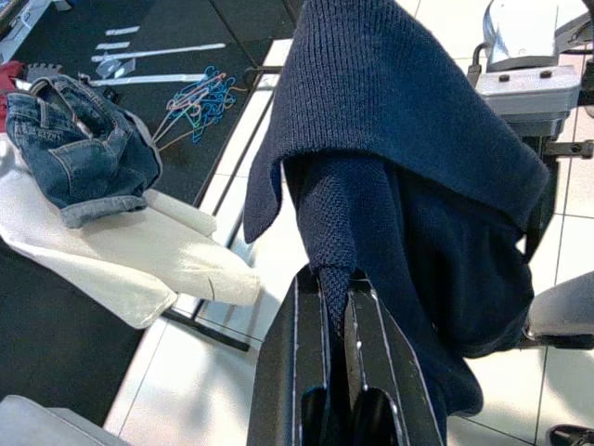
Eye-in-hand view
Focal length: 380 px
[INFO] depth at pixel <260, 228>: 12.1 centimeters.
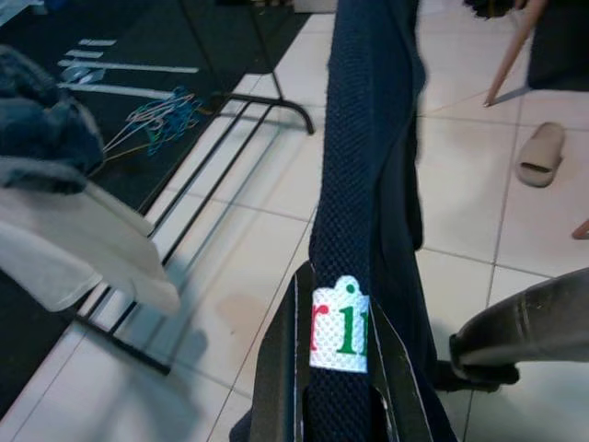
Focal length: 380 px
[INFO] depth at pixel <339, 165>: 8.1 centimeters.
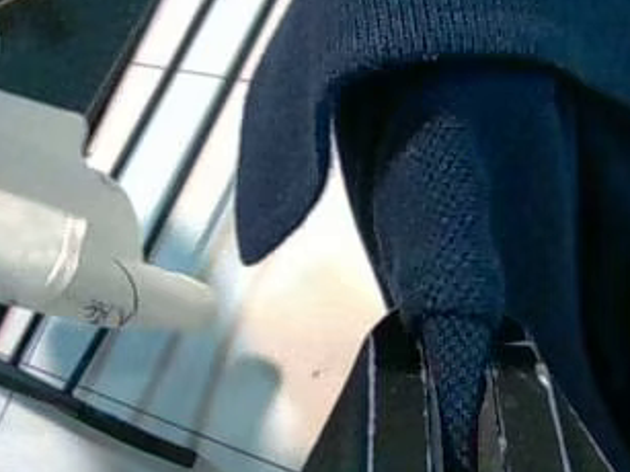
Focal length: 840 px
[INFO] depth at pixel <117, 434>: 109.3 centimeters.
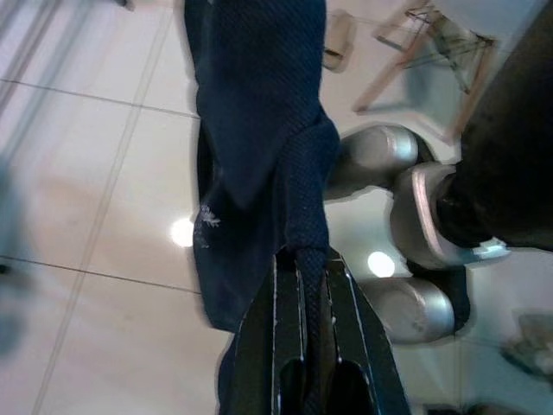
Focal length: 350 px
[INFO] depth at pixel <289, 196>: 9.4 centimeters.
